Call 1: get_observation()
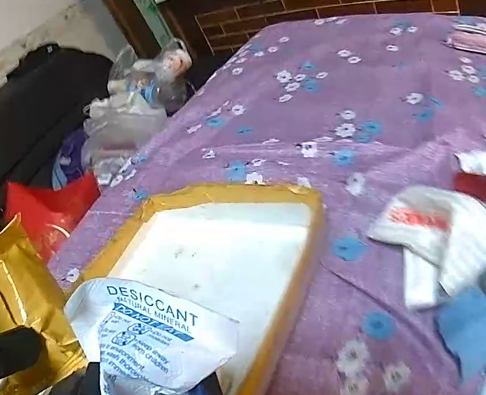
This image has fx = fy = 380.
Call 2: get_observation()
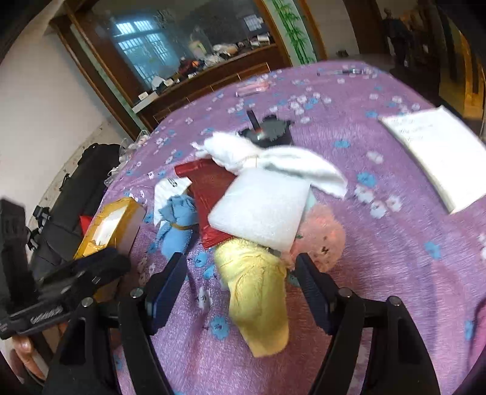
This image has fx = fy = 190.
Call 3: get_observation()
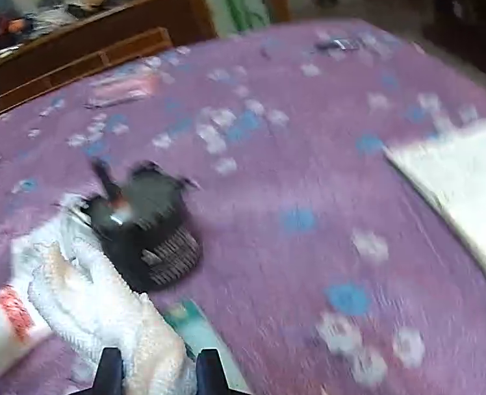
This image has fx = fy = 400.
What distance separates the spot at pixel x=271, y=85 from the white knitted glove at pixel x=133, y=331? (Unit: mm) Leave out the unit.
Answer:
395
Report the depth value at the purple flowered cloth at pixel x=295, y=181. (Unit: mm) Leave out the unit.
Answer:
296
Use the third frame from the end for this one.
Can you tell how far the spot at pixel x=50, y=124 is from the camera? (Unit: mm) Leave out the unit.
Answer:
1210
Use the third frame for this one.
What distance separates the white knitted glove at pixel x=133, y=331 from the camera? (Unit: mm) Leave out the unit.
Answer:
119
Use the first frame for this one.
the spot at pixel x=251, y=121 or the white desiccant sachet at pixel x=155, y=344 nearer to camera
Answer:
white desiccant sachet at pixel x=155, y=344
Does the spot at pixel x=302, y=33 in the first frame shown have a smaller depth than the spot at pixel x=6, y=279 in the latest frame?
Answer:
no
